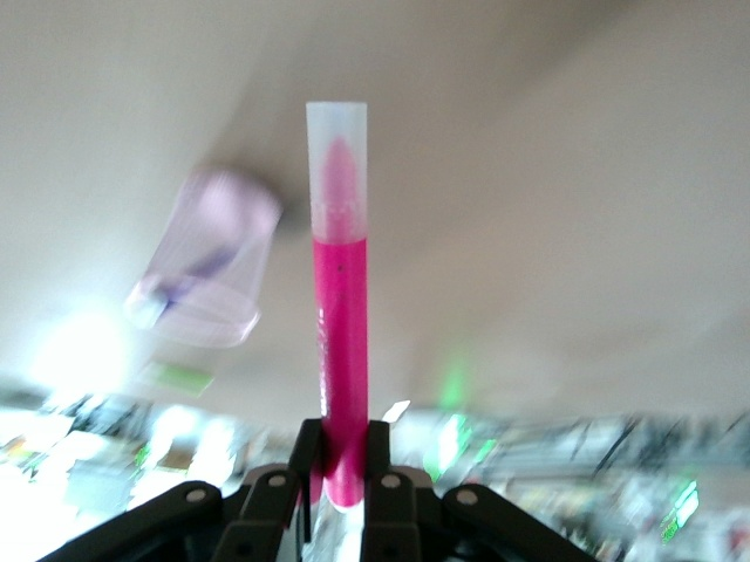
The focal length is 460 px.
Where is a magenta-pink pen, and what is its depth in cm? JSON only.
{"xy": [336, 125], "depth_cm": 11.3}
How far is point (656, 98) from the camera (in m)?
0.241
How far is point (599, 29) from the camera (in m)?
0.212
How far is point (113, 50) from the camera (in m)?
0.253
